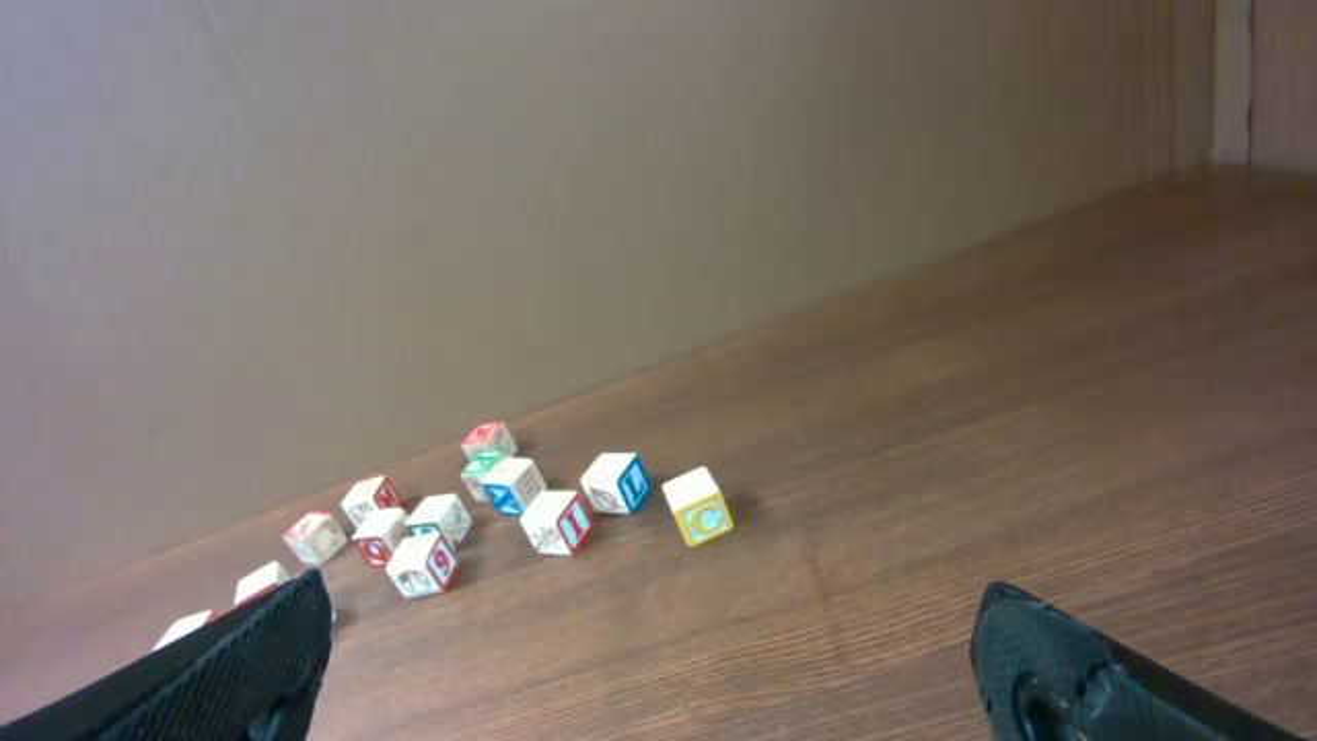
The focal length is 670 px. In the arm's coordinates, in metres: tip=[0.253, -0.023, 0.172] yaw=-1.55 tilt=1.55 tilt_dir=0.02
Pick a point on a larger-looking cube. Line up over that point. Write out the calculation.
Larger-looking cube: pixel (692, 495)
Spot straight below the gripper: below the image
Gap right in the image ≈ -0.034 m
Gap up in the image ≈ 0.247 m
Image right, in the arm's axes = (cos(yaw), sin(yaw)) = (cos(-1.55), sin(-1.55)) = (0.021, -1.000)
Image up, in the arm's axes = (-sin(yaw), cos(yaw)) = (1.000, 0.021)
Move = gap right × image right + gap up × image up = -0.034 × (0.021, -1.000) + 0.247 × (1.000, 0.021) = (0.246, 0.039) m
Target = tip + move = (0.253, -0.023) + (0.246, 0.039) = (0.499, 0.016) m
Length of the move = √(0.246² + 0.039²) = 0.249 m
Lined up already (within 0.02 m)? 0.249 ≥ 0.02, so no
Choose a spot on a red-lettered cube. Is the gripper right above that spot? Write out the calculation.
Red-lettered cube: pixel (381, 532)
Spot straight below the gripper: below the image
Gap right in the image ≈ -0.270 m
Gap up in the image ≈ 0.316 m
Image right, in the arm's axes = (cos(yaw), sin(yaw)) = (cos(-1.55), sin(-1.55)) = (0.021, -1.000)
Image up, in the arm's axes = (-sin(yaw), cos(yaw)) = (1.000, 0.021)
Move = gap right × image right + gap up × image up = -0.270 × (0.021, -1.000) + 0.316 × (1.000, 0.021) = (0.310, 0.277) m
Target = tip + move = (0.253, -0.023) + (0.310, 0.277) = (0.563, 0.254) m
Length of the move = √(0.310² + 0.277²) = 0.416 m
Lined up (within 0.02 m)? 0.416 ≥ 0.02, so no
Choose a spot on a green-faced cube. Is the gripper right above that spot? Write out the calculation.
Green-faced cube: pixel (441, 515)
Spot straight below the gripper: below the image
Gap right in the image ≈ -0.221 m
Gap up in the image ≈ 0.314 m
Image right, in the arm's axes = (cos(yaw), sin(yaw)) = (cos(-1.55), sin(-1.55)) = (0.021, -1.000)
Image up, in the arm's axes = (-sin(yaw), cos(yaw)) = (1.000, 0.021)
Move = gap right × image right + gap up × image up = -0.221 × (0.021, -1.000) + 0.314 × (1.000, 0.021) = (0.309, 0.228) m
Target = tip + move = (0.253, -0.023) + (0.309, 0.228) = (0.562, 0.205) m
Length of the move = √(0.309² + 0.228²) = 0.384 m
Lined up (within 0.02 m)? 0.384 ≥ 0.02, so no
